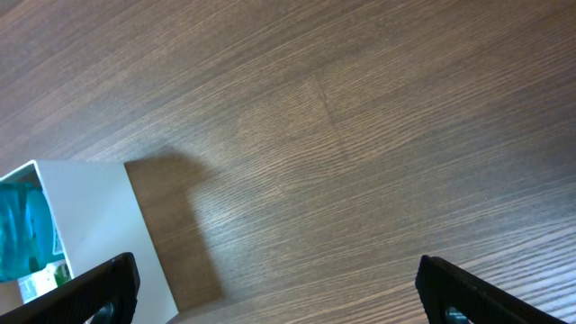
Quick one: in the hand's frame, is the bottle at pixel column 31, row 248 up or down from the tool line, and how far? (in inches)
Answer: down 3.5
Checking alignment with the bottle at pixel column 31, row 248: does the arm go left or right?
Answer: left
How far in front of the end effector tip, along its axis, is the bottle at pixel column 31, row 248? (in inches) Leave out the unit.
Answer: 4.2
